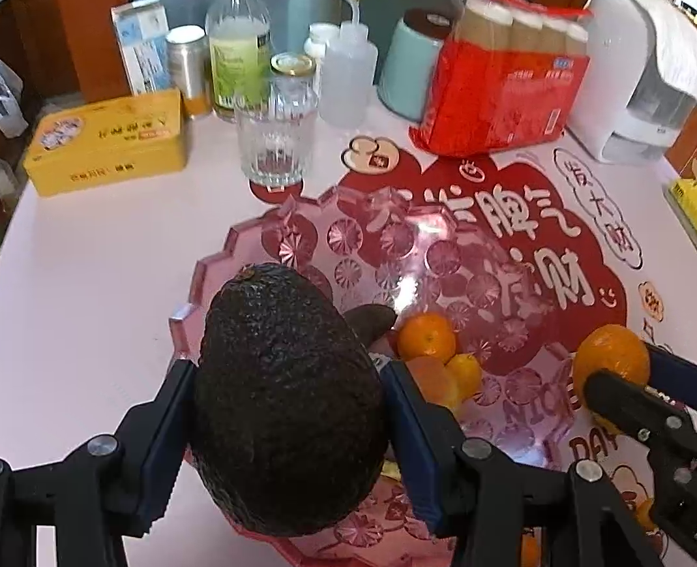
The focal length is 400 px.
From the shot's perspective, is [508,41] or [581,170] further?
[581,170]

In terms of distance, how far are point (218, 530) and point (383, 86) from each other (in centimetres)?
53.2

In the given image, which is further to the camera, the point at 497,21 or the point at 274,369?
the point at 497,21

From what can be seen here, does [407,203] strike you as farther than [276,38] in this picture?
No

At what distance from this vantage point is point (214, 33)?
35.4 centimetres

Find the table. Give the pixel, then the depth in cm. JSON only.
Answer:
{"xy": [90, 296], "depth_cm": 29.9}

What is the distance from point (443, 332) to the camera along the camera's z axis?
0.293 metres

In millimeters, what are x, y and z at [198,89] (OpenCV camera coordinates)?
(-173, -234, 416)

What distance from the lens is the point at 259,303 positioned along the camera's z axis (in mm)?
105

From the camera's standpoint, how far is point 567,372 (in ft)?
0.839

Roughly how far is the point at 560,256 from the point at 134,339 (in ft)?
1.453

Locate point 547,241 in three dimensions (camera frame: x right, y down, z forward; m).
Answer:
(0.234, -0.045, 0.427)

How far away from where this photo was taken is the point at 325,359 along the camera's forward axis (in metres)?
0.098

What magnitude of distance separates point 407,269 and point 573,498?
10.81 inches

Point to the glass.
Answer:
(277,139)

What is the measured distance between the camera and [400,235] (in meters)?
0.328

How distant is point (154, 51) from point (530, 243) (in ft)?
1.642

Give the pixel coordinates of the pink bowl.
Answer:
(220, 270)

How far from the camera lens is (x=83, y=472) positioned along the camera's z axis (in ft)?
0.191

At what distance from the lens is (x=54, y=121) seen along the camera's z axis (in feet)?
1.146
